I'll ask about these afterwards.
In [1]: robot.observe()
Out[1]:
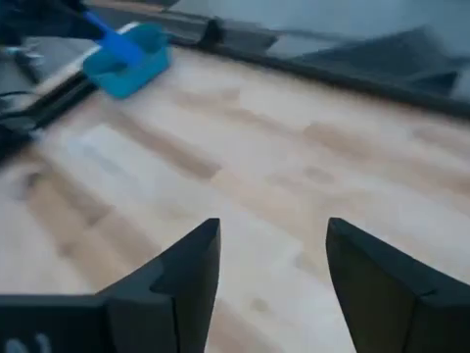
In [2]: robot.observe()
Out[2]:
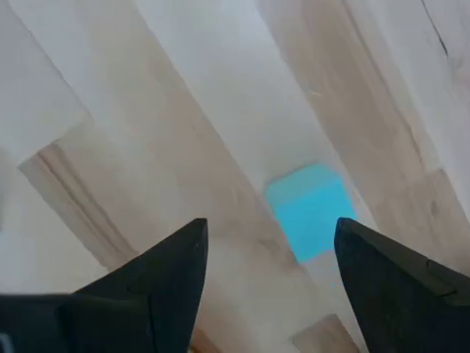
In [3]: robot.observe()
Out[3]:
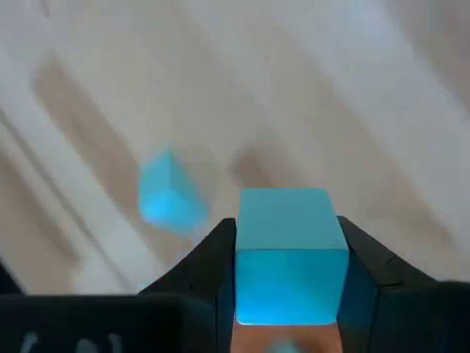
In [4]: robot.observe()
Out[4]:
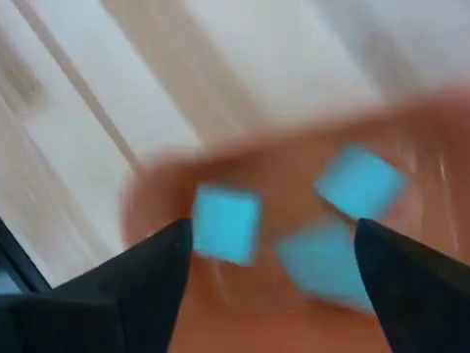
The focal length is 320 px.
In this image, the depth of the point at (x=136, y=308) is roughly 66 mm.
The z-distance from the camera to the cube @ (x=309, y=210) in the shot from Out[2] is 140 mm.
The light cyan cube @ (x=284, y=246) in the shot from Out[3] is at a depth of 75 mm.
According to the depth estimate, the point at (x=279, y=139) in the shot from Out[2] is 152 mm from the camera.
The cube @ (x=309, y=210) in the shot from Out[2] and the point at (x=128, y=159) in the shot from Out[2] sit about 86 mm from each other.
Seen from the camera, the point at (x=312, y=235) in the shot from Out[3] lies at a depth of 80 mm.
